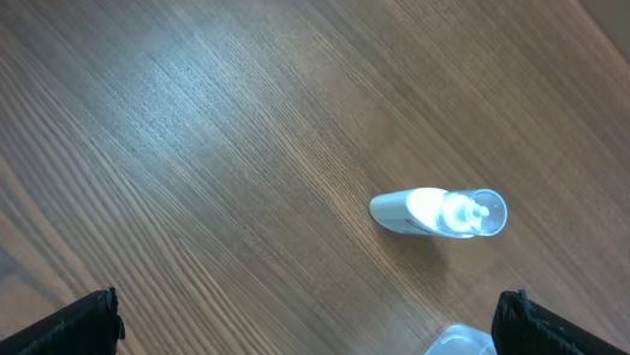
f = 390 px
The point at (268, 176) is at a depth of 0.360 m.
From the viewpoint of this photo, the point at (131, 244) is 0.330 m away.
Looking through the camera, the point at (456, 43) is about 0.415 m away.
Relative to the camera, the point at (177, 31) sits at a depth of 0.357 m.
The distance from the point at (456, 43) to the point at (569, 185) is 0.197 m.
